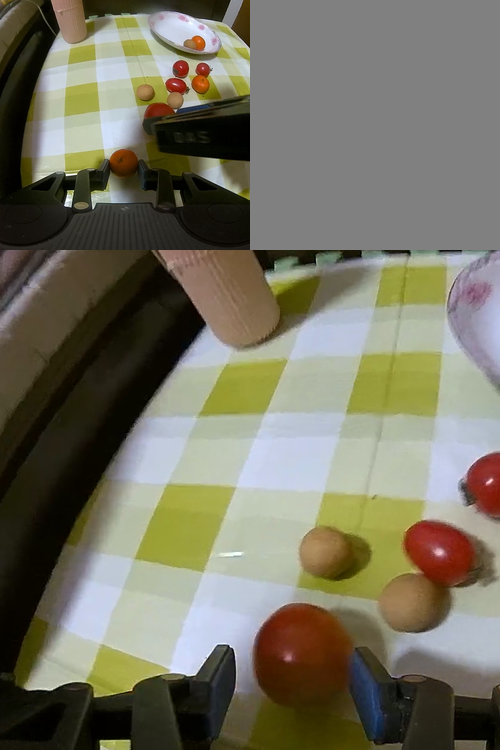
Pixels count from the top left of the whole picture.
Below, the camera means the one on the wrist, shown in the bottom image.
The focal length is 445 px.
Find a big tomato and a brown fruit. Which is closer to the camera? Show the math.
Big tomato: at (302, 654), depth ~ 15.0 cm
Brown fruit: at (413, 610), depth ~ 17.9 cm
Compare the depths: 15.0 < 17.9
Closer to the camera: big tomato
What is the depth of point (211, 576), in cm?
24.2
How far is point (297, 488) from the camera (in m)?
0.249
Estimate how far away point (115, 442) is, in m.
0.327
